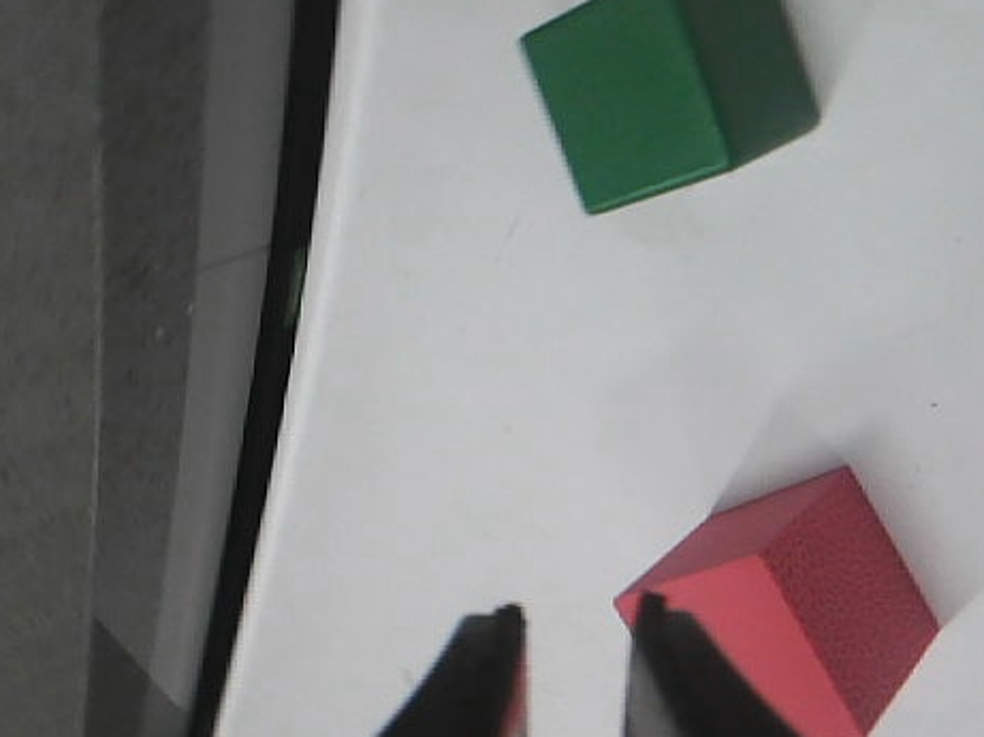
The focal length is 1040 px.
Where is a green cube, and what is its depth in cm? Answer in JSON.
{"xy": [675, 82], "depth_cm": 24.7}
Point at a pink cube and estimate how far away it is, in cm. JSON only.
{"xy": [797, 584], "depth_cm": 28.5}
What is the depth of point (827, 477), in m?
0.323
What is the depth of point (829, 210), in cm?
29.0
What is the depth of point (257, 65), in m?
0.366
